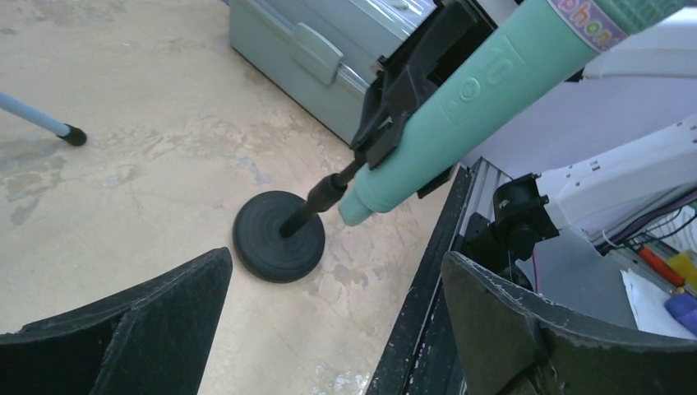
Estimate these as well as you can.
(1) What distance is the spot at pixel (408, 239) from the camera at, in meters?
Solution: About 0.530 m.
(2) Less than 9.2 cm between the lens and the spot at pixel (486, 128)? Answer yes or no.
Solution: No
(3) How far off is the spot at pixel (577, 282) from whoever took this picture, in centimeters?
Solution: Around 62.2 cm.
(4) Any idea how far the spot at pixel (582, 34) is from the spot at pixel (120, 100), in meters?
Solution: It comes to 0.526 m.
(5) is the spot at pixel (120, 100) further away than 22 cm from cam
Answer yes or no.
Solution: Yes
